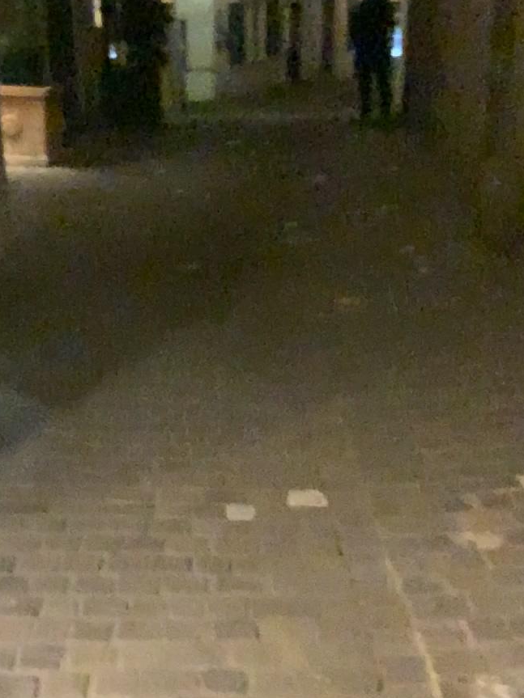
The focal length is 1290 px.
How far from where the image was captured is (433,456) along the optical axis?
11.8 feet

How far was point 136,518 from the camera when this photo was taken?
3.18 meters

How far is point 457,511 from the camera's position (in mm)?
3242

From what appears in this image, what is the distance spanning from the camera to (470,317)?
4995 mm

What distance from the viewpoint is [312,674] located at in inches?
97.6

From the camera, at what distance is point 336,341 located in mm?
4710

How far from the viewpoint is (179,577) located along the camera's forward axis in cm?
286

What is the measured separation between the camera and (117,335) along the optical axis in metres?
4.73
